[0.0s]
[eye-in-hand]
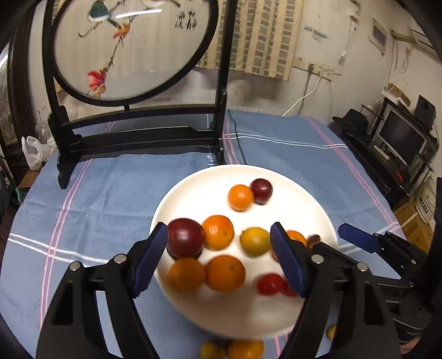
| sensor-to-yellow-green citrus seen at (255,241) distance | 18 centimeters |
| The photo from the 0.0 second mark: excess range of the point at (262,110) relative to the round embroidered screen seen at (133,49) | 82 centimeters |
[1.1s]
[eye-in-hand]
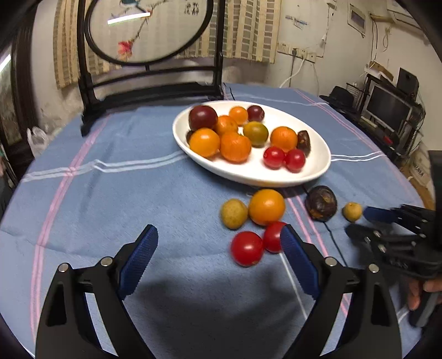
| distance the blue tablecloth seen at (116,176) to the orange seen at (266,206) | 19 centimeters |
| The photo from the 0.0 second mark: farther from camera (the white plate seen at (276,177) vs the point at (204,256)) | The white plate seen at (276,177) |
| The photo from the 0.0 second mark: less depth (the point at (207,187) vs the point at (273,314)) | The point at (273,314) |
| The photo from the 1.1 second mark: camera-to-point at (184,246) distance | 15 centimeters |
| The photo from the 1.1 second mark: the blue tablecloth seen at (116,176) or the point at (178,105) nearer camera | The blue tablecloth seen at (116,176) |
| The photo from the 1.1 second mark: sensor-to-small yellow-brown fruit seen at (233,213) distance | 15 centimeters |
